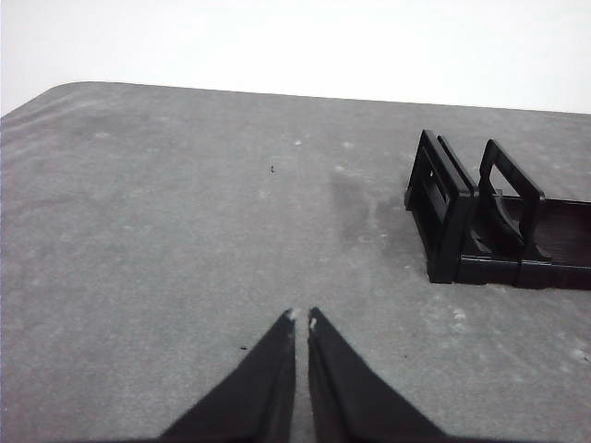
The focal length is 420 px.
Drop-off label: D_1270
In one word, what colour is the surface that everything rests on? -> Grey
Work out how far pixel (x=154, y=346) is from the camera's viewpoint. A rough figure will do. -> 10 in.
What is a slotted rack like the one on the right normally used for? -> Holding things upright, such as dishes.
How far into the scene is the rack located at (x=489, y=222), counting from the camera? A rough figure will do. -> 15 in.
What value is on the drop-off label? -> The drop-off label's value is D_1270.
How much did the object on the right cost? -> I can't tell its price from the photo.
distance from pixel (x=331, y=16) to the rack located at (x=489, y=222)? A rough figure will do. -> 17 in.
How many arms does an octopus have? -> An octopus has eight arms.
